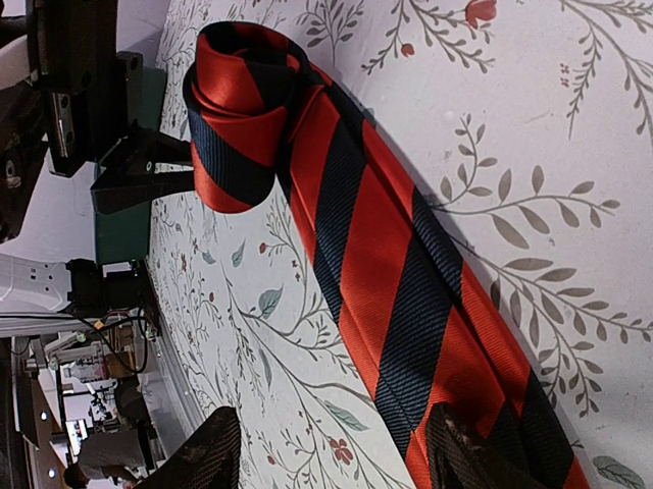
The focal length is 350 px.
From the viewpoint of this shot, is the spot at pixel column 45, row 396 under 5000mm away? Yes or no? yes
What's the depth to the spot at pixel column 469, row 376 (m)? 0.089m from the camera.
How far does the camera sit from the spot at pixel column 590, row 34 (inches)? About 2.4in from the camera.
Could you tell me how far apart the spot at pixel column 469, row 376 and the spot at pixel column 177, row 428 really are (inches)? They're about 20.8in apart.
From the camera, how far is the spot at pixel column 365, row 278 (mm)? About 115mm from the camera.
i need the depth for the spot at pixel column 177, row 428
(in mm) Approximately 458mm.
